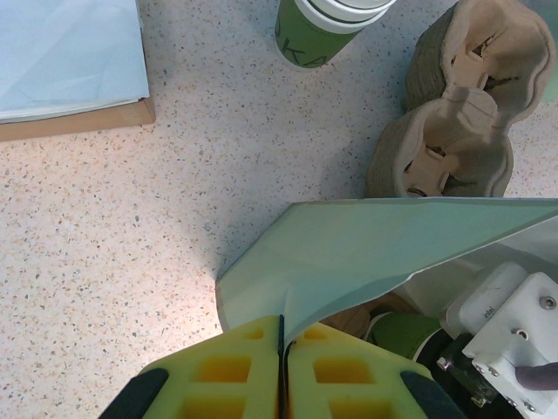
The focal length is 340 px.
Prompt: From the camera, how far is the speckled tabletop at pixel (131, 244)? [cm] A rough figure will do.
Response: 31 cm

Prompt: Now find how far the speckled tabletop at pixel (131, 244) is from pixel (307, 313). [cm] A rough figure will do.
Response: 27 cm

Prompt: depth of pixel (307, 313)
[cm] A rough figure will do.
Response: 8 cm

Prompt: How far is pixel (255, 168) away from pixel (73, 305)? [cm] A rough figure will do.
Response: 21 cm

Prompt: Is pixel (268, 51) nearer to the camera than pixel (73, 305), or the other way round?
Response: Pixel (73, 305)

Prompt: Which of the two, pixel (332, 70) or pixel (121, 164), is further from the camera?
Response: Pixel (332, 70)

